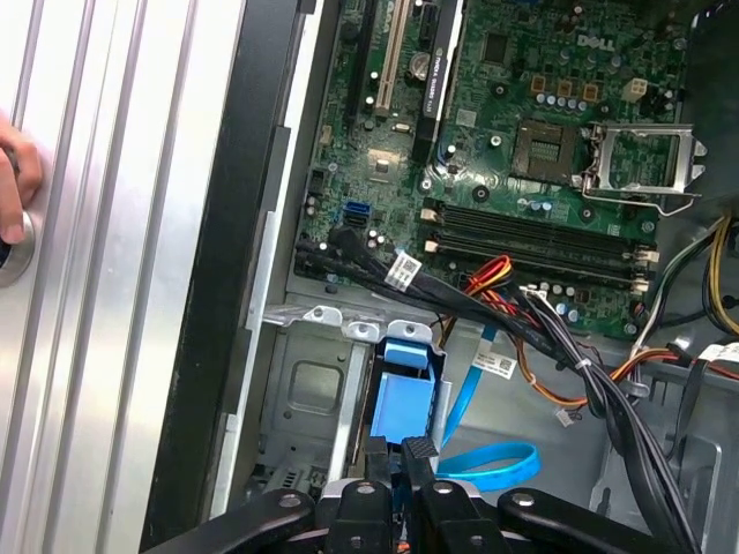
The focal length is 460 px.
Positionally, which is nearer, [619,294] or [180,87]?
[619,294]

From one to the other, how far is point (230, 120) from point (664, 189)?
27.6 centimetres

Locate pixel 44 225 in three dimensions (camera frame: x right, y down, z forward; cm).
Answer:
(-24.5, -4.3, 34.5)

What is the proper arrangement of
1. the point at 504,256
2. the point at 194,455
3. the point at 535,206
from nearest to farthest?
the point at 194,455, the point at 504,256, the point at 535,206

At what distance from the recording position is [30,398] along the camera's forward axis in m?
0.343

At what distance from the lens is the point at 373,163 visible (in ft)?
1.057

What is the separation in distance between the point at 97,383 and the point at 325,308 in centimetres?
25.7

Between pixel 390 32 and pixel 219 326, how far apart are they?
0.248 metres

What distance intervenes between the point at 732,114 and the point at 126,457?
47.0 cm

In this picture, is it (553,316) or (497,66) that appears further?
(497,66)

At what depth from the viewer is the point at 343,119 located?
1.055ft

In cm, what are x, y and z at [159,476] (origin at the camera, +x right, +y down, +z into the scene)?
(-7.4, 6.9, 16.2)

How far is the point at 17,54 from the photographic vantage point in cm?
34.7

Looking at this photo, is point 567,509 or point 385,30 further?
point 385,30

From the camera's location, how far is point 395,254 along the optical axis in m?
0.317

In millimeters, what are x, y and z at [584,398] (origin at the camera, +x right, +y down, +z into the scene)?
(146, 78, 305)

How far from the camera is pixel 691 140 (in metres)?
0.293

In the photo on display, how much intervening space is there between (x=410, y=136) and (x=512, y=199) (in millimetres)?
84

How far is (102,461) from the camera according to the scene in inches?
13.43

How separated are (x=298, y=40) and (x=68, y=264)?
27.6 centimetres

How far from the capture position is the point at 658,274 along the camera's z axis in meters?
0.322

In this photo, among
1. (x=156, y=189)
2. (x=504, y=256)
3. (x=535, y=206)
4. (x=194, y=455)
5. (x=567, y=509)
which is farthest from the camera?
(x=156, y=189)

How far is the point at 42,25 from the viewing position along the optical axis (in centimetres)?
34.7
